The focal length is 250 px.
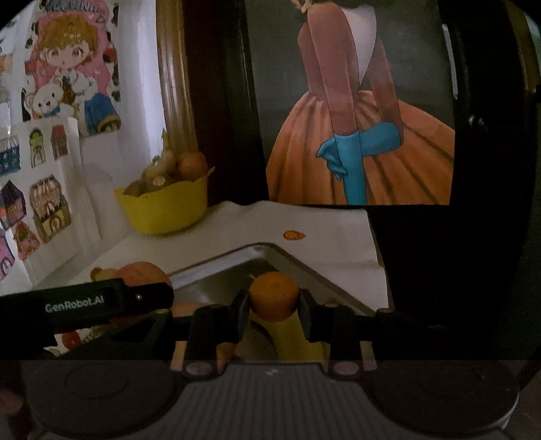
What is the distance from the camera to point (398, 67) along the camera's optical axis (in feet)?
1.742

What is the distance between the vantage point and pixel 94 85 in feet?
1.176

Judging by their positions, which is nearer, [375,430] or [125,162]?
[375,430]

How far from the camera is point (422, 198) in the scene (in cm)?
68.5

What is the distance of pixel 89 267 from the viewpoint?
0.376 metres

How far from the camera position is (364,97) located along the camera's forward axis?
0.598 metres

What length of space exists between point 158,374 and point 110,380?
0.013 m

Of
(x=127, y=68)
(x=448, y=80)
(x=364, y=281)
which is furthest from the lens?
(x=448, y=80)

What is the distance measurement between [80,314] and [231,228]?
368mm

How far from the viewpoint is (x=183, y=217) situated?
1.478 ft

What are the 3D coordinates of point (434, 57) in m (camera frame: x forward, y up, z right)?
(0.480, 0.523, 0.479)

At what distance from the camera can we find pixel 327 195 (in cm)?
75.7

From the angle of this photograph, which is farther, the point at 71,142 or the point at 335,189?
the point at 335,189

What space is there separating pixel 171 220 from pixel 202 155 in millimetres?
135

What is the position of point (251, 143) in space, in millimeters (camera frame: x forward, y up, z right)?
(735, 281, -65)

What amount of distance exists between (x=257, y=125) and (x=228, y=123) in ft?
0.305

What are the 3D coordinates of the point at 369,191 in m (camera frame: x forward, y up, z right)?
(0.718, 0.131, 0.296)

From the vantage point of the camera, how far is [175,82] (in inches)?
18.57

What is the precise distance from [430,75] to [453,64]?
105 mm

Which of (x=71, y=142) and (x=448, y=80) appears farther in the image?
(x=448, y=80)

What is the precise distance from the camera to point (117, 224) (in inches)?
18.63

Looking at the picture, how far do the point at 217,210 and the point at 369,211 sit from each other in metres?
0.466

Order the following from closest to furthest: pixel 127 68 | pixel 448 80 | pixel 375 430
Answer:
pixel 375 430 → pixel 127 68 → pixel 448 80
